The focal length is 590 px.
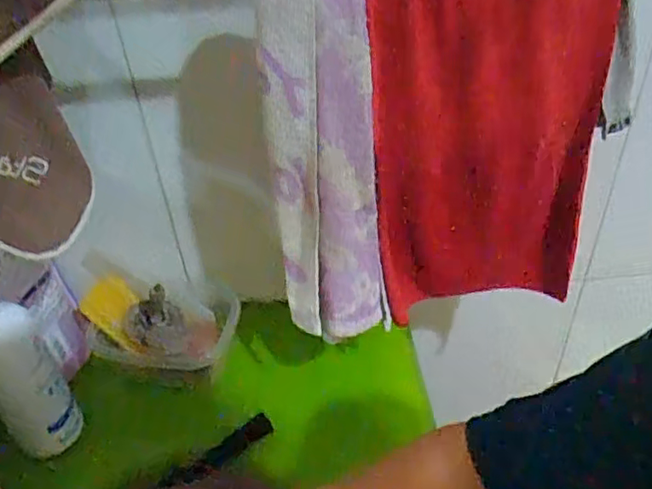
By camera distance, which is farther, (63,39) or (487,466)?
(63,39)

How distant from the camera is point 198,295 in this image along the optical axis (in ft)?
2.344

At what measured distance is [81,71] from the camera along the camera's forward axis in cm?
55.3

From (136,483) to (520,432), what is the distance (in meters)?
0.393

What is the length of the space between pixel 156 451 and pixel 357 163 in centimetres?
34.9

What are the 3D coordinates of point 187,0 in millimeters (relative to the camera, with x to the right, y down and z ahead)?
(-115, -202, 487)

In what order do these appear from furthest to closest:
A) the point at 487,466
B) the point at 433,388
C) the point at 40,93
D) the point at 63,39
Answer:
the point at 433,388, the point at 63,39, the point at 40,93, the point at 487,466

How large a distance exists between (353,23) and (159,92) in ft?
0.735

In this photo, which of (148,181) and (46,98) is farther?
(148,181)

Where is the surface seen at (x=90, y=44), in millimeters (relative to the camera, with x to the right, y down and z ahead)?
(-211, -179, 529)

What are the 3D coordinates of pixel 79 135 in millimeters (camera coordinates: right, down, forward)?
(-252, -112, 606)

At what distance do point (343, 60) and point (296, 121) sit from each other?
0.196 feet

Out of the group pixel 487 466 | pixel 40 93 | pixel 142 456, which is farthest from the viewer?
pixel 142 456

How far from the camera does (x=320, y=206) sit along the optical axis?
499 mm

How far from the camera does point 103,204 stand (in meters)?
0.651

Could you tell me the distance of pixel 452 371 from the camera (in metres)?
0.959

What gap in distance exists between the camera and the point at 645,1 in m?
0.564

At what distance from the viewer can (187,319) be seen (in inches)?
26.28

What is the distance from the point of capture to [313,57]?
428 millimetres

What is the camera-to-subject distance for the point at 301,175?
48.5 cm

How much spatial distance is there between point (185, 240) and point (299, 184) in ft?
0.783

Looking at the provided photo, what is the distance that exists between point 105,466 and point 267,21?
1.466ft

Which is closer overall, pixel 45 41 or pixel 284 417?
pixel 45 41
